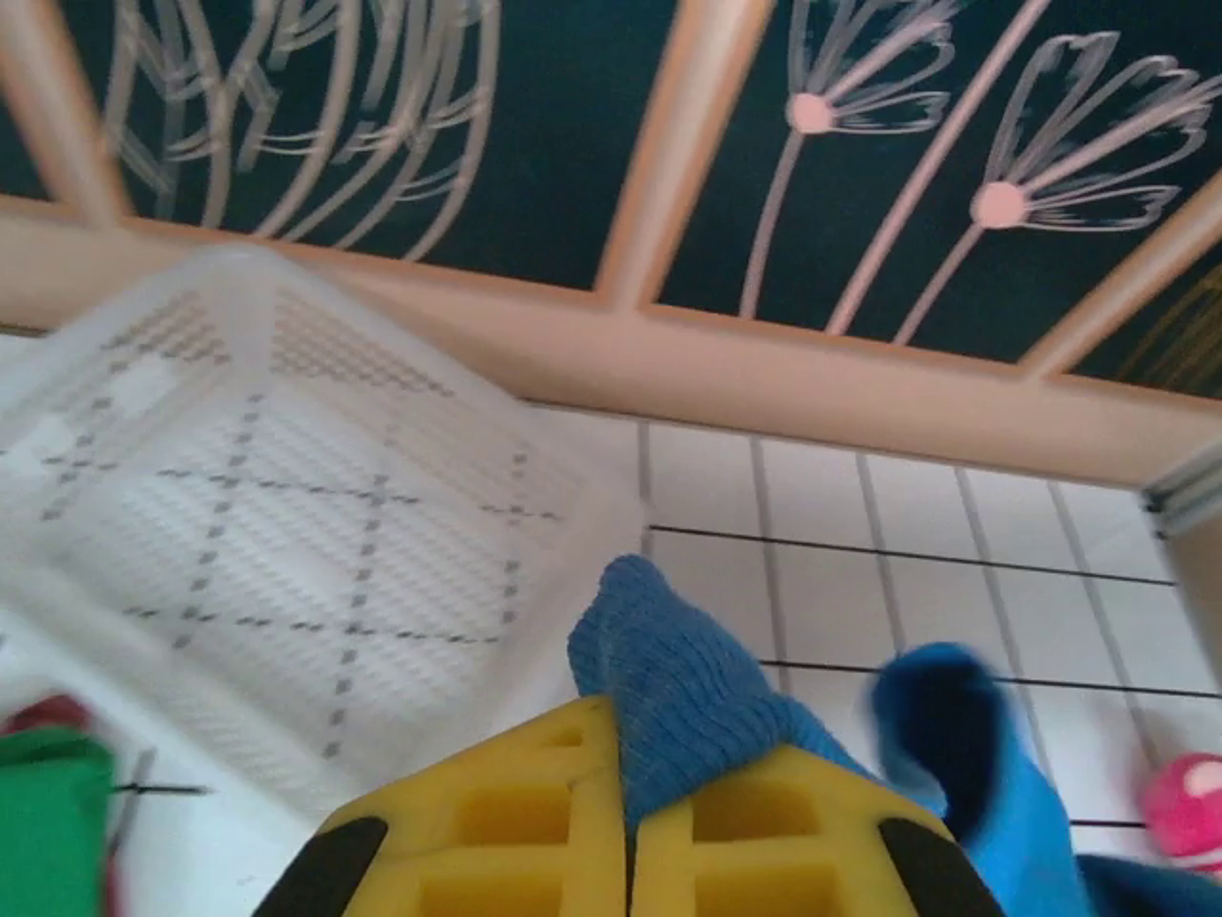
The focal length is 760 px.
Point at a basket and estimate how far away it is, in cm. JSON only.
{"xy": [302, 553], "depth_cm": 50.6}
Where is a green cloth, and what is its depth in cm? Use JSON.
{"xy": [52, 768], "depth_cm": 34.1}
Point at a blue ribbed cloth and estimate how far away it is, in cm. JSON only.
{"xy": [697, 707], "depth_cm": 7.6}
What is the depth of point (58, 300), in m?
0.536
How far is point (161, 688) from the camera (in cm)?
44.1
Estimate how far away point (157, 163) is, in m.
0.451
